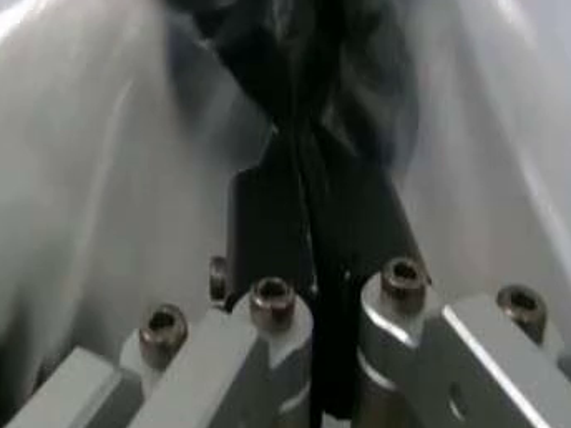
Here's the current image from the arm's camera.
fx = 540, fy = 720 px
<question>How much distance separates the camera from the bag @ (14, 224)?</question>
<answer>About 159 mm</answer>
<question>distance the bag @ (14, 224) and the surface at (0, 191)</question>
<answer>About 9 mm</answer>
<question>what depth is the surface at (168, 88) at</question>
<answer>About 159 mm</answer>
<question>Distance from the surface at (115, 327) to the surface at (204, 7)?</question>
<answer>About 80 mm</answer>
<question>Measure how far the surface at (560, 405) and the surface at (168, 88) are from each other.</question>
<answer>About 121 mm</answer>
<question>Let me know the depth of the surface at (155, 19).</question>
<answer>About 155 mm</answer>
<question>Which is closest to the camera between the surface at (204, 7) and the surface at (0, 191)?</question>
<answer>The surface at (204, 7)</answer>
